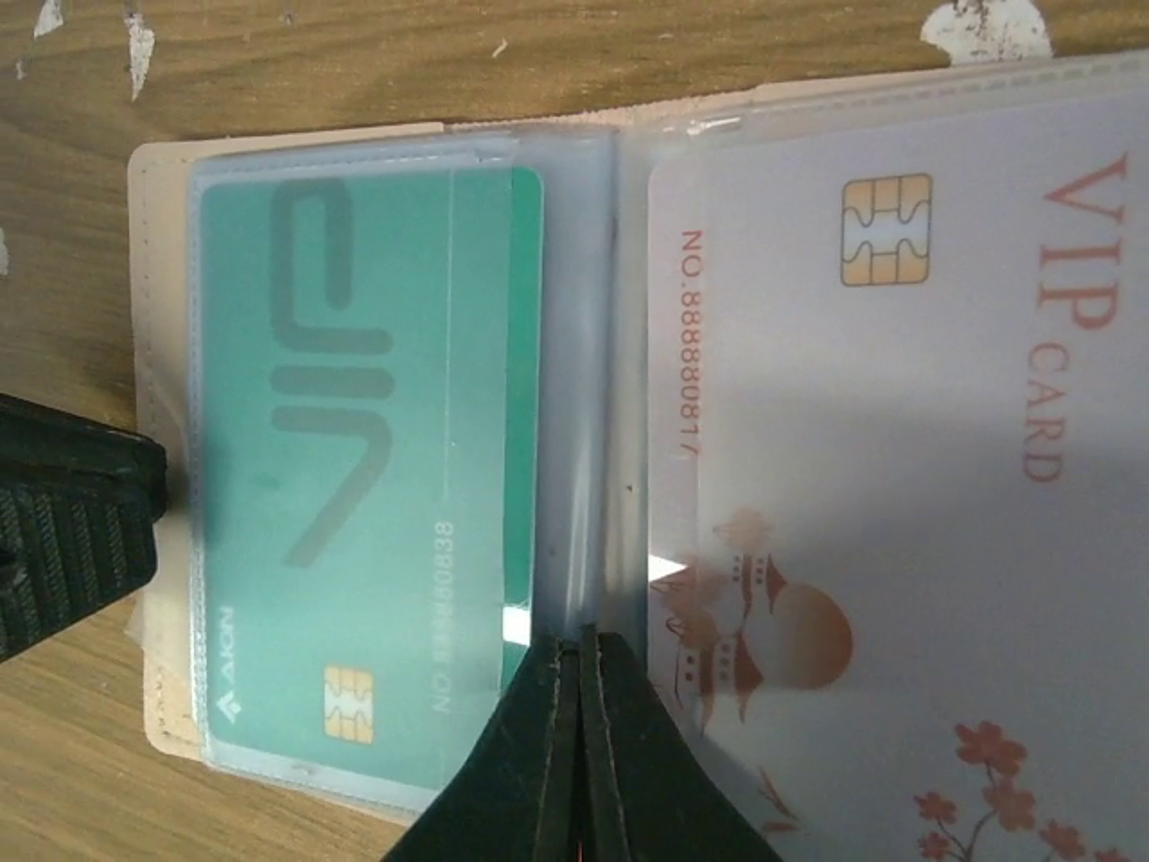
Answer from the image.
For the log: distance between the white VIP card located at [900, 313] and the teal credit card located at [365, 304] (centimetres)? approx 6.6 cm
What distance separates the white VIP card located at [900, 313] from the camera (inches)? 2.9 in, roughly.
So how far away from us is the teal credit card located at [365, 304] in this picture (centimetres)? I'd estimate 9.5 cm.
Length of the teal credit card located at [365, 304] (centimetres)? 9.0 cm, roughly.
